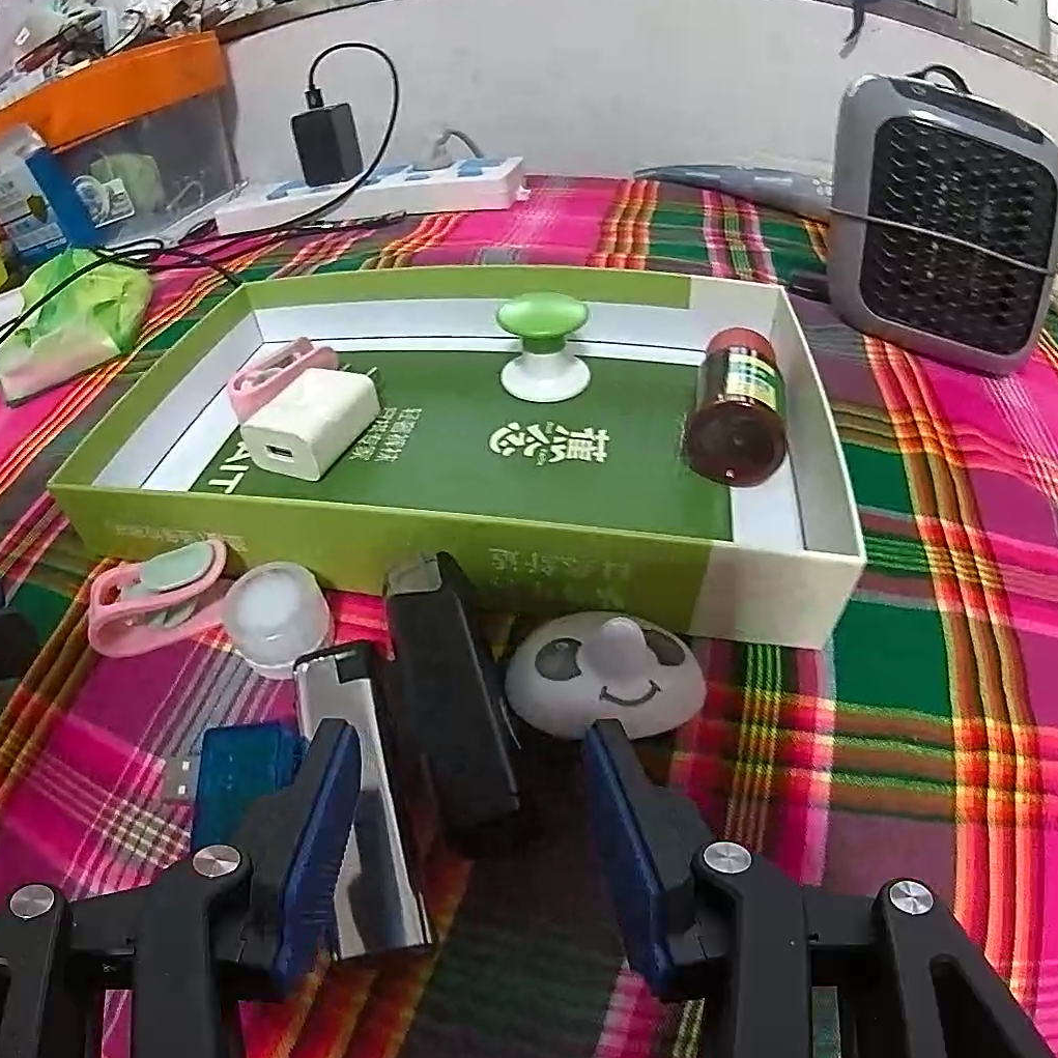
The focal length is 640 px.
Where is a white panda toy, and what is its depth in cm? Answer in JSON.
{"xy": [601, 680], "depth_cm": 12.8}
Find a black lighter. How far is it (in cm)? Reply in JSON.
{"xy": [451, 701], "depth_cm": 12.6}
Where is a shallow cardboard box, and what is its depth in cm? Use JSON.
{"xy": [468, 546], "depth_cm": 15.1}
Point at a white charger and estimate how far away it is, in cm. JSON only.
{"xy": [302, 425], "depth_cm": 20.2}
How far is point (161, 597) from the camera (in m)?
0.161
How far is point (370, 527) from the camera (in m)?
0.154
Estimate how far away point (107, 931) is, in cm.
6.5
